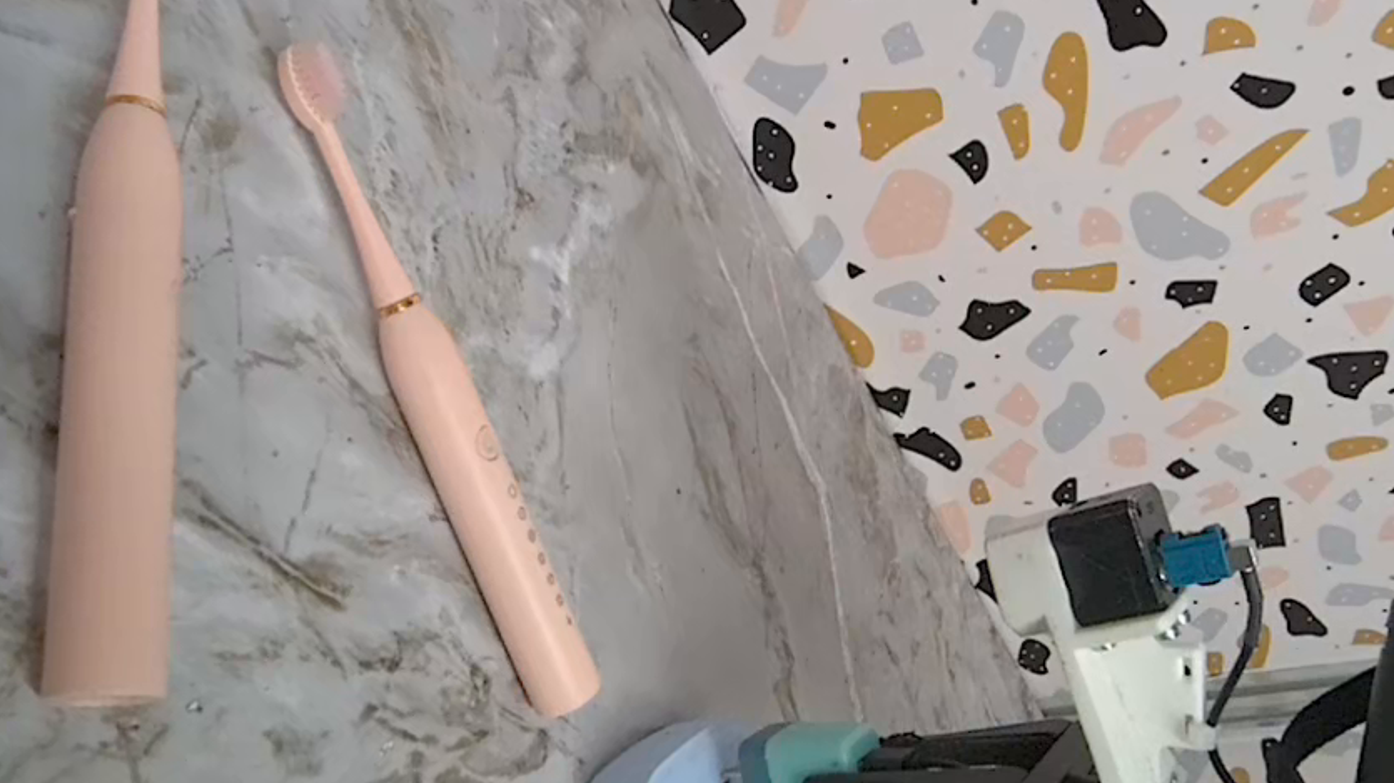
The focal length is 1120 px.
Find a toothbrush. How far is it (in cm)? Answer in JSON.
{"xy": [426, 369], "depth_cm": 34.5}
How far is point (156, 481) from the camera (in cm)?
25.5
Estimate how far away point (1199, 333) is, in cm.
70.3
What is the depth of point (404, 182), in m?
0.378
